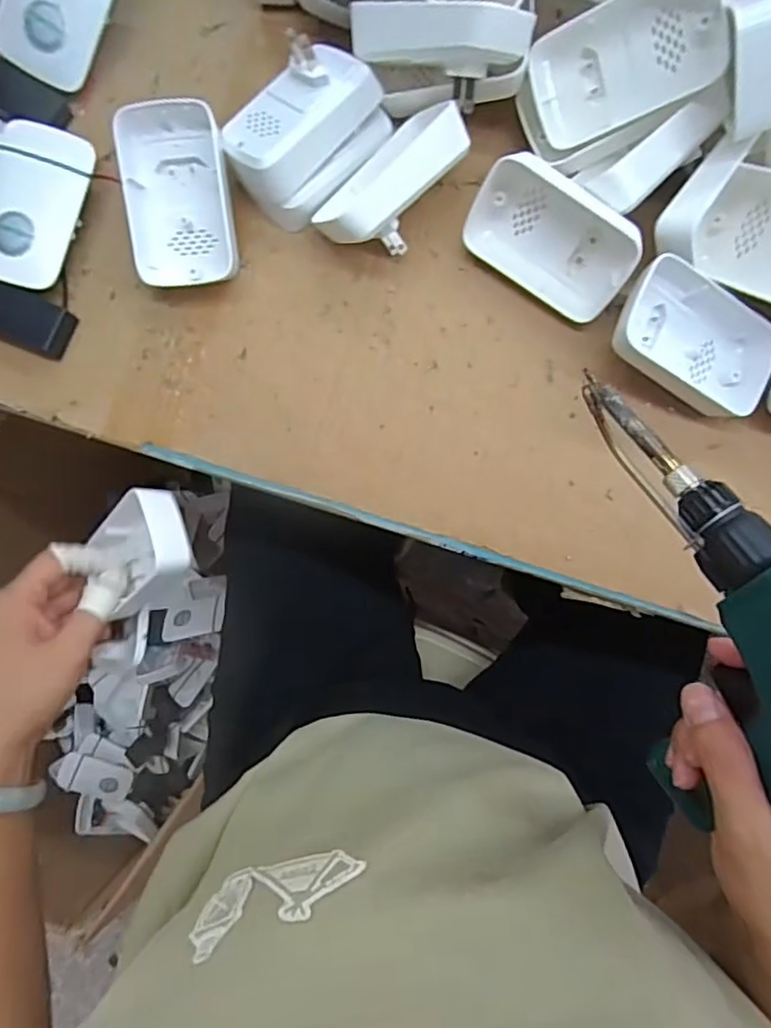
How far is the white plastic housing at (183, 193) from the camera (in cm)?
36.3
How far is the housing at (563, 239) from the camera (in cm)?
35.8
